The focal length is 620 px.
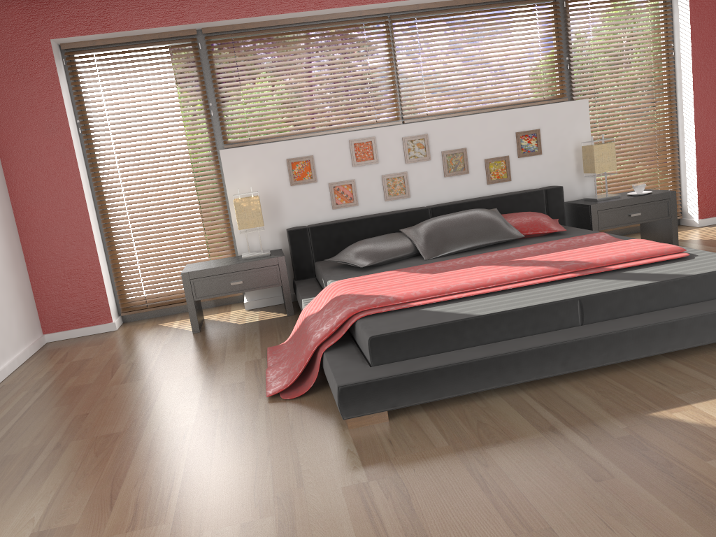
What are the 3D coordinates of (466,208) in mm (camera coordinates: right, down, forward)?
(821, -456, 4680)

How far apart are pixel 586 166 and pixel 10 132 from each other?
4.23m

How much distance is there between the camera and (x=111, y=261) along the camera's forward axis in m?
4.75

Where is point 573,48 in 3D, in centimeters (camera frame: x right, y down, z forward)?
(179, -184, 518)

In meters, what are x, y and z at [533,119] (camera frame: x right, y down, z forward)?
(1.37, -1.16, 4.86)

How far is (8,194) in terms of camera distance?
4381mm

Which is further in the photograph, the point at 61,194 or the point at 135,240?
the point at 135,240

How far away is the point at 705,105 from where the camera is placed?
5203 mm

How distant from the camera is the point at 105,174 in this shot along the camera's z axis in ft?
15.2

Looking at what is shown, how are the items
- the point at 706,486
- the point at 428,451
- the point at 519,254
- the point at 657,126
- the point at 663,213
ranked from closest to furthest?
the point at 706,486 < the point at 428,451 < the point at 519,254 < the point at 663,213 < the point at 657,126

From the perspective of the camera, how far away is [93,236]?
4526 mm

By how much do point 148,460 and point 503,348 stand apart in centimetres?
145

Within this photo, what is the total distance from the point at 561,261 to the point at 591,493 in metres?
1.57

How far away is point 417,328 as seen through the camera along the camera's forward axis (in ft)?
8.29

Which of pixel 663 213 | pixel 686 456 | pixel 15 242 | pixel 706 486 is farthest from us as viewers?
pixel 663 213

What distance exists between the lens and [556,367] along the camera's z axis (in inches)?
97.8

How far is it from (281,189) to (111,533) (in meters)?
3.04

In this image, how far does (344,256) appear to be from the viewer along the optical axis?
4084 millimetres

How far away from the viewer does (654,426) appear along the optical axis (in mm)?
2088

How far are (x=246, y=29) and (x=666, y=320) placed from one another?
11.9ft

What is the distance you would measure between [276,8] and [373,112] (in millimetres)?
1049

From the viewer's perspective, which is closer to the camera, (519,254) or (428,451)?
(428,451)

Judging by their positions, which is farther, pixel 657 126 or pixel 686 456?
pixel 657 126
